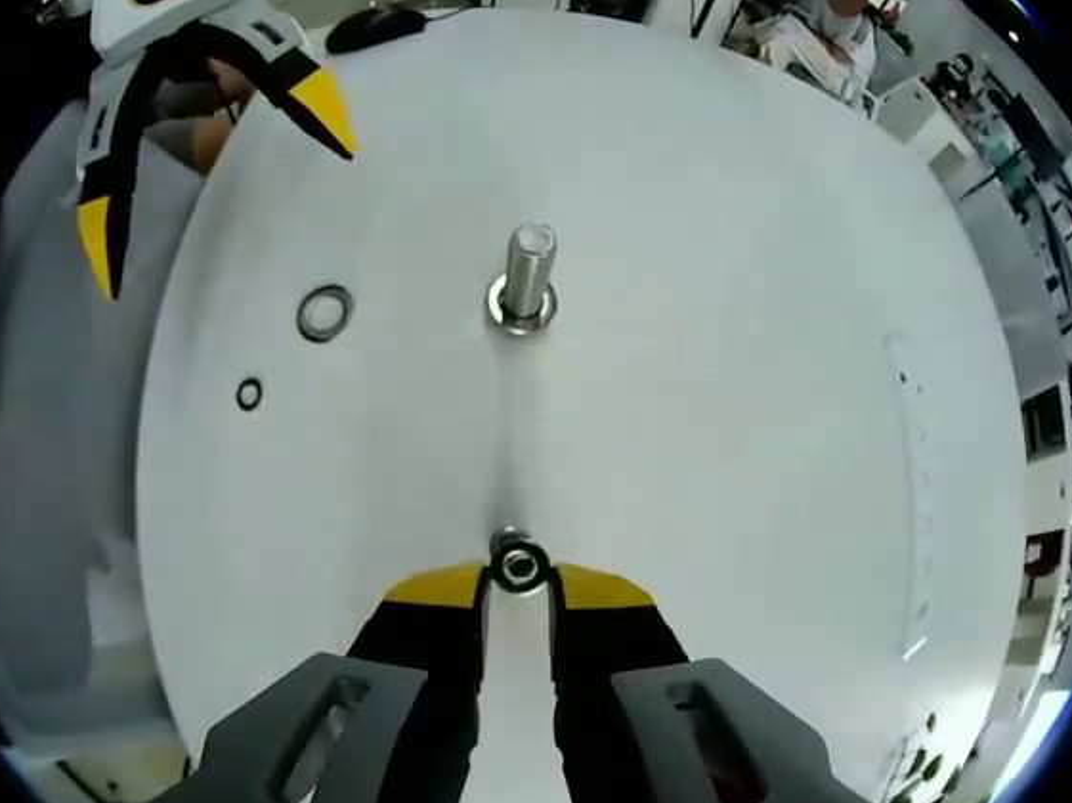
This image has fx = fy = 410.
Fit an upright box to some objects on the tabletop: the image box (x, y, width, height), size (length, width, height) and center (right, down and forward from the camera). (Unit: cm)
silver metal bolt: [487, 224, 69, 112], [3.2, 2.7, 6.6], [-0.5, -5.0, 17.8] cm

